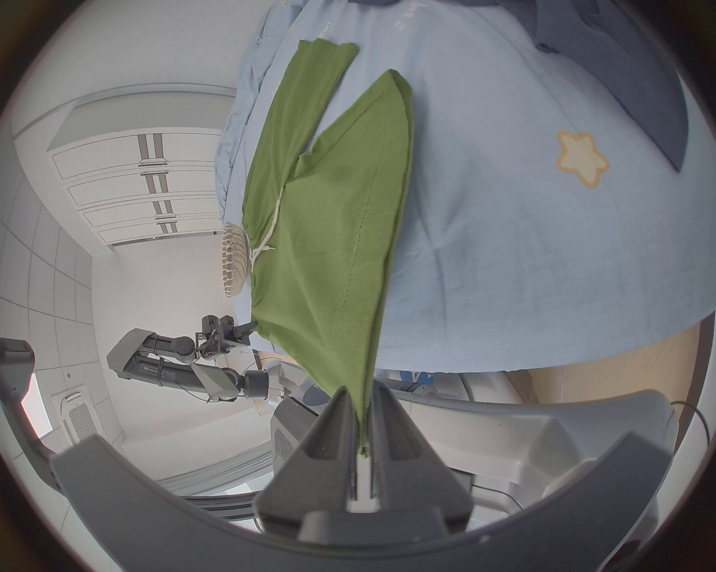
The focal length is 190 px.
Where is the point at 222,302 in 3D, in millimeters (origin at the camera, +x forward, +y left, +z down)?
(2939, 2347, 282)

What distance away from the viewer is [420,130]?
0.131 m

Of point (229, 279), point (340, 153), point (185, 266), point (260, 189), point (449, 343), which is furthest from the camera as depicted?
point (185, 266)

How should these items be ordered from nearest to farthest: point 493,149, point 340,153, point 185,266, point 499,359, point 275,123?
point 493,149
point 499,359
point 340,153
point 275,123
point 185,266

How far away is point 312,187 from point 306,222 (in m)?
0.042

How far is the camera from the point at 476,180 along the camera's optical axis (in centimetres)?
11.2

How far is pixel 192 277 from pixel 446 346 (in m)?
3.757

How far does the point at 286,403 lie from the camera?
0.904 ft

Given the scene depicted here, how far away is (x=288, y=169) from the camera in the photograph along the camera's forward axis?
0.263 meters

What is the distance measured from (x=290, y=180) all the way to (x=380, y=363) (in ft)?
0.954

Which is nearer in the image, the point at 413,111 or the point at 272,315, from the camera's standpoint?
the point at 413,111

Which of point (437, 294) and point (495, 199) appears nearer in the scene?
point (495, 199)

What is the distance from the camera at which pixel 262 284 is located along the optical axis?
1.362ft

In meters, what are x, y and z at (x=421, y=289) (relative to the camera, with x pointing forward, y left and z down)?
(0.163, -0.056, 0.003)

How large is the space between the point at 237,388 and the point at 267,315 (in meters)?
0.236

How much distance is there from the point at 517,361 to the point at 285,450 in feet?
1.019

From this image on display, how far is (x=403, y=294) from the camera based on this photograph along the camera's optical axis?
0.581 feet

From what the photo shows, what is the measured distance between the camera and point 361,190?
0.511 ft

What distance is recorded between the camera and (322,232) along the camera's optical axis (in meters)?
0.206

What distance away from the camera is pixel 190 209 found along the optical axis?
1.562m

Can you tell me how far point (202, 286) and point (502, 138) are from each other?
3775 mm

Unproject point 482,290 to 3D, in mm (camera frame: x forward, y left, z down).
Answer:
(125, -91, 3)
